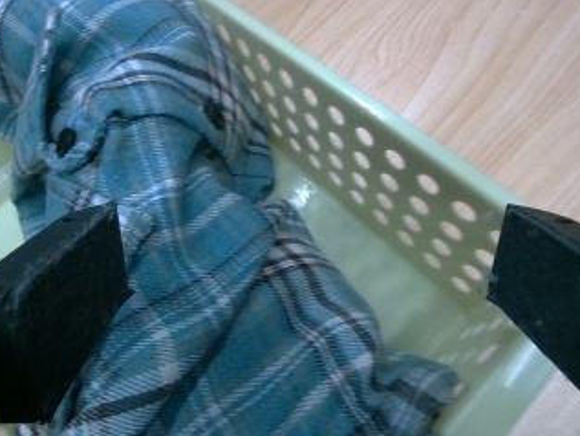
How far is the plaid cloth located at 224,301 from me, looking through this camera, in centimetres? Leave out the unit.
11.9

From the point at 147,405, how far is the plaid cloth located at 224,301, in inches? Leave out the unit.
1.4

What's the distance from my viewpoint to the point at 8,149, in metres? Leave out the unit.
0.254

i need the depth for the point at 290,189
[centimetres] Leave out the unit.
22.4

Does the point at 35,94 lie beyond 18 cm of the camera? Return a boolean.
false

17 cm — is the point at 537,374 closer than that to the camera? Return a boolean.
true

